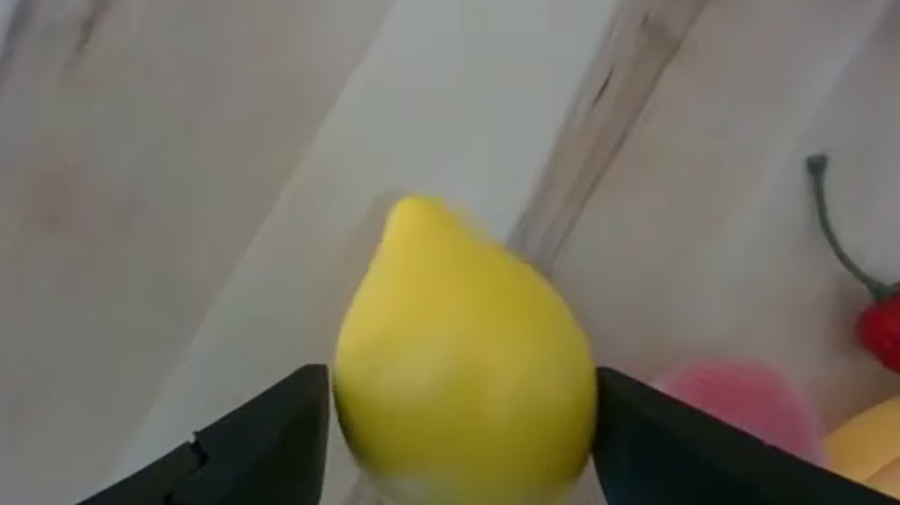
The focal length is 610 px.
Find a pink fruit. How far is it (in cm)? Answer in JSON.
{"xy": [739, 391], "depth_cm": 11.7}
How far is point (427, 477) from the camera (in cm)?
9.2
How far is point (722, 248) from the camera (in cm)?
13.2
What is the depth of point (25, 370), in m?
0.117
